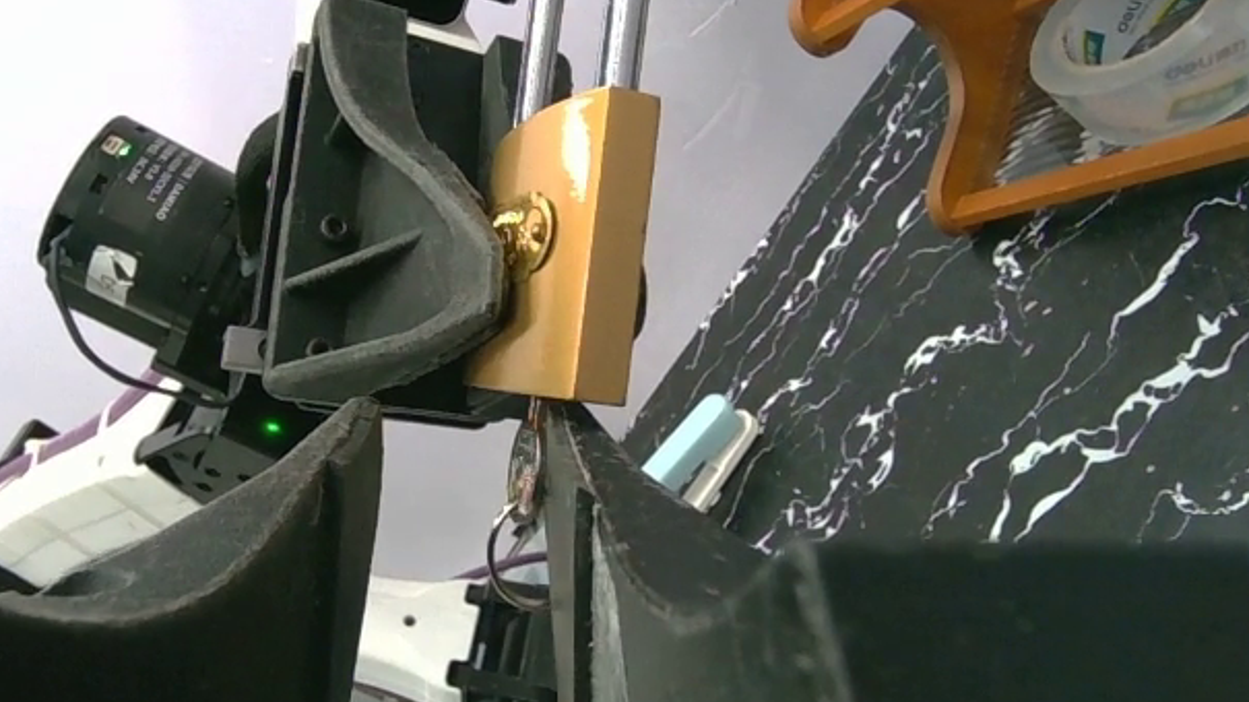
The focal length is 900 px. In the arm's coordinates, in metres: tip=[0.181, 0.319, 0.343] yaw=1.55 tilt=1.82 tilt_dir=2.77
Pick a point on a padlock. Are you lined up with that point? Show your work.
Padlock: at (572, 164)
Spot straight below the gripper: below the image
Offset right in the image ~ 0.045 m
Offset up in the image ~ 0.006 m
Image right, in the arm's axes = (cos(yaw), sin(yaw)) = (cos(1.55), sin(1.55)) = (0.021, 1.000)
Image up, in the arm's axes = (-sin(yaw), cos(yaw)) = (-1.000, 0.021)
Move = offset right * image right + offset up * image up = 0.045 * (0.021, 1.000) + 0.006 * (-1.000, 0.021) = (-0.005, 0.045) m
Goal = tip + move = (0.181, 0.319) + (-0.005, 0.045) = (0.176, 0.364) m
Distance to move = sqrt((-0.005)**2 + 0.045**2) = 0.045 m
Lined up (within 0.02 m)? 0.045 >= 0.02, so no
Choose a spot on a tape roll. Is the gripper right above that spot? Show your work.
Tape roll: at (1175, 34)
Spot straight below the gripper: below the image
Offset right in the image ~ 0.204 m
Offset up in the image ~ 0.292 m
Image right, in the arm's axes = (cos(yaw), sin(yaw)) = (cos(1.55), sin(1.55)) = (0.021, 1.000)
Image up, in the arm's axes = (-sin(yaw), cos(yaw)) = (-1.000, 0.021)
Move = offset right * image right + offset up * image up = 0.204 * (0.021, 1.000) + 0.292 * (-1.000, 0.021) = (-0.288, 0.210) m
Goal = tip + move = (0.181, 0.319) + (-0.288, 0.210) = (-0.107, 0.529) m
Distance to move = sqrt((-0.288)**2 + 0.210**2) = 0.356 m
Lined up (within 0.02 m)? 0.356 >= 0.02, so no
